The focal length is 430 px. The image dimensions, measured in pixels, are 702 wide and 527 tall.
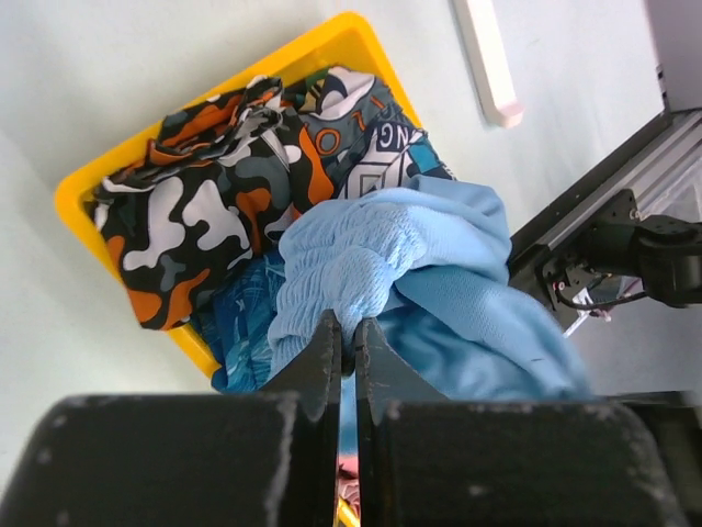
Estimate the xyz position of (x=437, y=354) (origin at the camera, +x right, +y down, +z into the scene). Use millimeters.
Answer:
(39, 41, 202)

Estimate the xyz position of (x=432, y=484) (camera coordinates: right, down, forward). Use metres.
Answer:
(0.006, 0.016, 0.031)

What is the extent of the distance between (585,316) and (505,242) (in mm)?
423

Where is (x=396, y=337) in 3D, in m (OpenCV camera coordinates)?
(0.019, 0.033, 0.200)

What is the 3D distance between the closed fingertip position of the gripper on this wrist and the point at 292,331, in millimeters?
24

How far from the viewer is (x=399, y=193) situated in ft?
0.645

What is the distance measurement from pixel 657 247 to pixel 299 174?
38.7 cm

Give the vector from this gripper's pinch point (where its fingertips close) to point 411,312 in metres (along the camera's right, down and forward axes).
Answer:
(0.029, 0.004, 0.054)

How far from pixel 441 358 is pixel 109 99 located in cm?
28.5

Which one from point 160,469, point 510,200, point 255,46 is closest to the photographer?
point 160,469

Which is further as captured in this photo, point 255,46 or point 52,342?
point 255,46

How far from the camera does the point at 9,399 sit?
11.57 inches

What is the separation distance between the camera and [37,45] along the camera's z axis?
278 millimetres

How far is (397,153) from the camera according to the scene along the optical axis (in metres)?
0.301

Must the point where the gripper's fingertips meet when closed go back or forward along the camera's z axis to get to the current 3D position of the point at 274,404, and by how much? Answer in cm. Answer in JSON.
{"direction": "back", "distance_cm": 11.4}

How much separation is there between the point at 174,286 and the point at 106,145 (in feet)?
0.430

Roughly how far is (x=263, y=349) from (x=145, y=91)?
0.675ft

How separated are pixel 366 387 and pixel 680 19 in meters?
0.776

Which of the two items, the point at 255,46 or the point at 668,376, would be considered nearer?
the point at 255,46

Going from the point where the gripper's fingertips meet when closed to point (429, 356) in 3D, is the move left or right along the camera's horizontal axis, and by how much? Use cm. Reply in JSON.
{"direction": "right", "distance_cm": 3.7}

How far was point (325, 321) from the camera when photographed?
0.414 feet

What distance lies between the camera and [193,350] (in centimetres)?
28.5

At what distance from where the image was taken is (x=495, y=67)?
1.407ft

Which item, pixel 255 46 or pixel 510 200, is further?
pixel 510 200

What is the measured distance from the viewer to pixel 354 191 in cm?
31.1

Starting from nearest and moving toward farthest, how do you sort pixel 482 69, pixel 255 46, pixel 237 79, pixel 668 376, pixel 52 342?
pixel 237 79 → pixel 52 342 → pixel 255 46 → pixel 482 69 → pixel 668 376

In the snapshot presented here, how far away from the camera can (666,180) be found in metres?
0.620
